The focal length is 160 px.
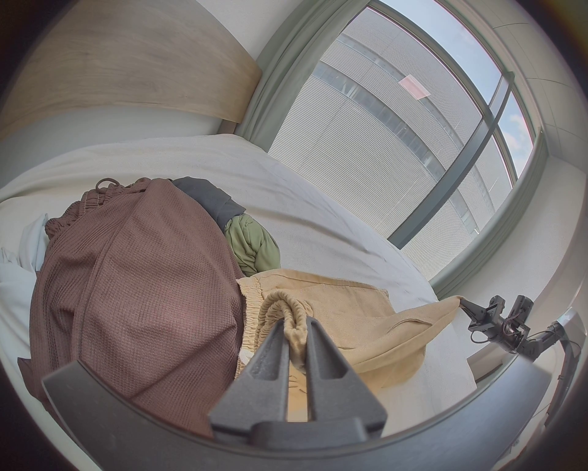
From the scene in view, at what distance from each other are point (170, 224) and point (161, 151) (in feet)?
1.196

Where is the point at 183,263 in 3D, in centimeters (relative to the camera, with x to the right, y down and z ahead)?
(-11.6, 2.9, 14.3)

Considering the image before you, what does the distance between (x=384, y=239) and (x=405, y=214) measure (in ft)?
1.271

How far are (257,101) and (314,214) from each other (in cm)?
87.3

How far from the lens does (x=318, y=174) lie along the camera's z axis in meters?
1.170

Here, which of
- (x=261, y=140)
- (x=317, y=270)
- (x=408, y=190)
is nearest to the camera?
(x=317, y=270)

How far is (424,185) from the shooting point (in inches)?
43.02

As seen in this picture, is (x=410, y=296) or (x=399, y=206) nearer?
(x=410, y=296)

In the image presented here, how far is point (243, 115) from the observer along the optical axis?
0.879 m

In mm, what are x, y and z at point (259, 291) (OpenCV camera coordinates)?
(-45, 73, 197)

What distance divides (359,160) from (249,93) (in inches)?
35.62

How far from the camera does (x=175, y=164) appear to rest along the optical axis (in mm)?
326

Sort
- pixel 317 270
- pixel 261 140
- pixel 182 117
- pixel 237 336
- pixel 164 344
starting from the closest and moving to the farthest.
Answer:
pixel 164 344
pixel 237 336
pixel 317 270
pixel 182 117
pixel 261 140

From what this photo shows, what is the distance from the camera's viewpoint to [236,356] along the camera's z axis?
13.6 cm

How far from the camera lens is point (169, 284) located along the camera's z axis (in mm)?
121

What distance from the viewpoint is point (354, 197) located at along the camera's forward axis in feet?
4.036

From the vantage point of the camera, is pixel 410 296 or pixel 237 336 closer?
pixel 237 336

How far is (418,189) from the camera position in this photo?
1122 mm

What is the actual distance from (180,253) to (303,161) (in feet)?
3.792

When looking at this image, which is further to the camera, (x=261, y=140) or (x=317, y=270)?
(x=261, y=140)

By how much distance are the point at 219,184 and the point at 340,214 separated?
2.218 ft

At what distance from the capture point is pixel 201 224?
0.640ft

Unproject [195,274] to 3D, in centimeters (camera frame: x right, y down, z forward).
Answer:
(-10.4, 4.2, 14.8)
